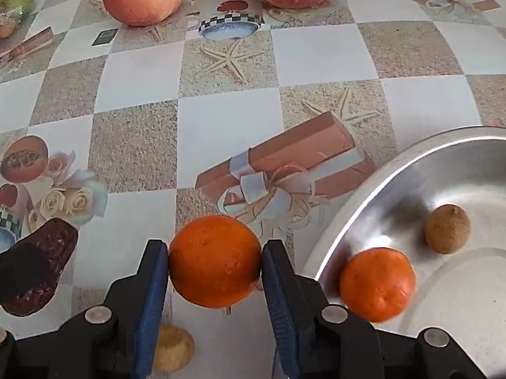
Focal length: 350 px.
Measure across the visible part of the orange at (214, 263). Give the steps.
True size: about 3.4 cm
Edges: (214, 215), (214, 308)
Apparent size = 308 - 215 = 93 px
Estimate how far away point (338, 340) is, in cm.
6.8
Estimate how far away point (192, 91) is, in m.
0.23
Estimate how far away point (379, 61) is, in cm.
20.4
